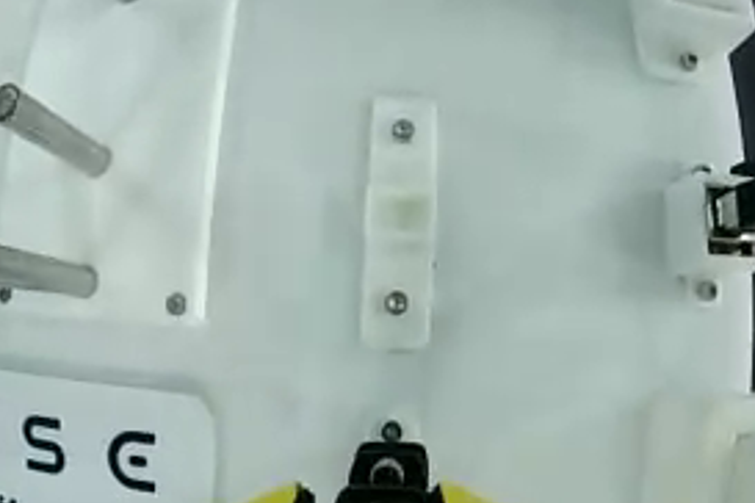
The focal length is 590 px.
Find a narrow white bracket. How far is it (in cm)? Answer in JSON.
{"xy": [405, 125], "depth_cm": 13.5}
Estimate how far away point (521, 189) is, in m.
0.137
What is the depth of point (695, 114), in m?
0.138
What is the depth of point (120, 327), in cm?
13.3
